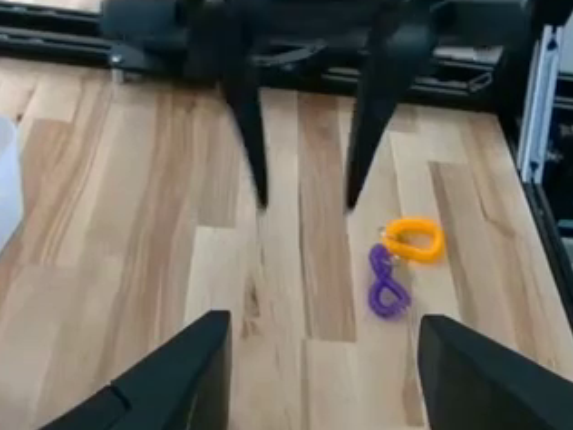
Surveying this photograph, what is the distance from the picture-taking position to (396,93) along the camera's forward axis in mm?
264

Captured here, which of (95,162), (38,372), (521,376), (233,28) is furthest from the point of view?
(95,162)

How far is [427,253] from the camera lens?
506 mm

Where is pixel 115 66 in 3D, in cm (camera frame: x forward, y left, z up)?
(60.0, 17.4, 15.0)

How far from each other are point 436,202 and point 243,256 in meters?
0.20

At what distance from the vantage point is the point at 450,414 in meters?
0.09

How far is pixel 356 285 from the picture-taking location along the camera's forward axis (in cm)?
48.2

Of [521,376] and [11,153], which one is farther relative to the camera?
[11,153]

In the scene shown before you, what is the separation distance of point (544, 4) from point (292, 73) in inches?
9.95

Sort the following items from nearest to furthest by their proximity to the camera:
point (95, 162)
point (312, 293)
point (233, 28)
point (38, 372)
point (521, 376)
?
point (521, 376), point (233, 28), point (38, 372), point (312, 293), point (95, 162)

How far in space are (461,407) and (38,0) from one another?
72.9cm

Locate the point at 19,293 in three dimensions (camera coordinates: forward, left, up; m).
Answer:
(0.431, 0.200, -0.058)

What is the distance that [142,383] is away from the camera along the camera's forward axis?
0.242 ft

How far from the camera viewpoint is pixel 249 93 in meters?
0.27

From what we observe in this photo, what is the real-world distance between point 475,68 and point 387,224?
26.1cm

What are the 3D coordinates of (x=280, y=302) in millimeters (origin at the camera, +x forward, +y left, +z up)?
(460, 5, -69)

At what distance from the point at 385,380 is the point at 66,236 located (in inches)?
10.85

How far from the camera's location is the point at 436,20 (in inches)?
9.92

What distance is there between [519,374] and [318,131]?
1.763 ft

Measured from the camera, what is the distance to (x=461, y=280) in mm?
501

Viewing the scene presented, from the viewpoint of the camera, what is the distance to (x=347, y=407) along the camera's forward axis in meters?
0.41

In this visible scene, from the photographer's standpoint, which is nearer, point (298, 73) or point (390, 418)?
point (390, 418)

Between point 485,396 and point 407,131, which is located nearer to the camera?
point 485,396
